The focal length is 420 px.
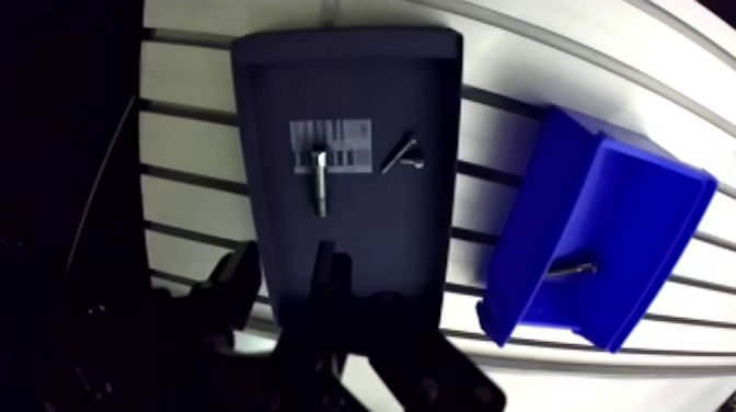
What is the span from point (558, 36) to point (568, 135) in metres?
0.07

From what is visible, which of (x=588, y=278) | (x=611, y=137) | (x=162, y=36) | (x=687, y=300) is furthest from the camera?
(x=687, y=300)

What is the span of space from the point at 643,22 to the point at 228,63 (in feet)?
0.90

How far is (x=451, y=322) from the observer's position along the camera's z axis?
0.34m

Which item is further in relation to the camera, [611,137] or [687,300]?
[687,300]

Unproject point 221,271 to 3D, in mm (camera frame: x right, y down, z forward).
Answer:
(-53, 20, 150)

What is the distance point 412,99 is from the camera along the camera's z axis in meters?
0.24

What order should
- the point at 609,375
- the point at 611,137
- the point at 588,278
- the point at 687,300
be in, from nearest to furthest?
the point at 611,137 < the point at 588,278 < the point at 687,300 < the point at 609,375

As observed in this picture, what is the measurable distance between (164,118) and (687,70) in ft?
1.23

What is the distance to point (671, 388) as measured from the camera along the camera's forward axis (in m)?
0.40

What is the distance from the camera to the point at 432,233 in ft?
0.94

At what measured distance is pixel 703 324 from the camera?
35.7cm

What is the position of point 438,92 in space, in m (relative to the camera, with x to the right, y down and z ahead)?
(0.044, -0.074, 0.240)

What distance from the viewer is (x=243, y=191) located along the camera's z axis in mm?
291

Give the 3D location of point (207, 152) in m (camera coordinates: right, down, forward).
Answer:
(-0.107, -0.044, 0.272)

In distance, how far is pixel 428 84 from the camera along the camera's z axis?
0.24 metres

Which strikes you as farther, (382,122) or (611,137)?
(382,122)

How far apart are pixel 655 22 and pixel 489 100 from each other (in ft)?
0.45

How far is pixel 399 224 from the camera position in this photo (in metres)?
0.29

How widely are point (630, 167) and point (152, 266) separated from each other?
1.280 feet

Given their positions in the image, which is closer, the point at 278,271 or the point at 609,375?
the point at 278,271

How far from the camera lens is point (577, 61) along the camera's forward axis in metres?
0.23

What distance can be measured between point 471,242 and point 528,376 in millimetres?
171
